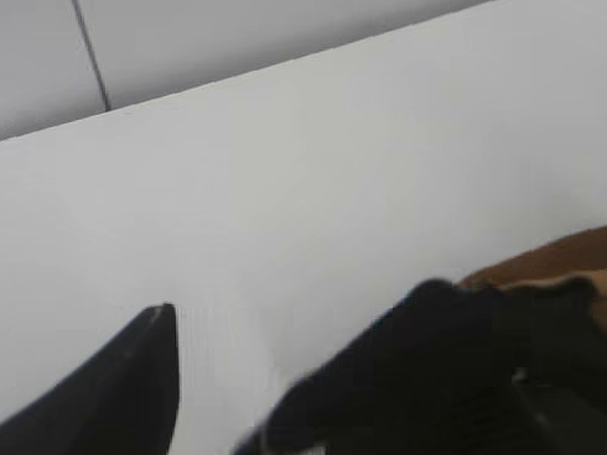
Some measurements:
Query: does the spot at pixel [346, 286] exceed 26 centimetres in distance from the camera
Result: yep
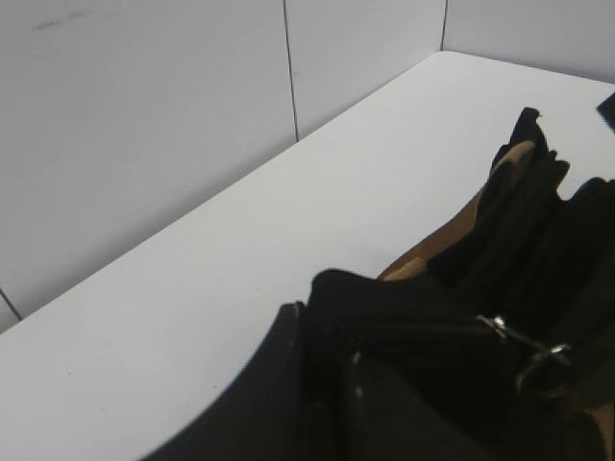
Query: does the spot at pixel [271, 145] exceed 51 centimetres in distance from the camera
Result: yep
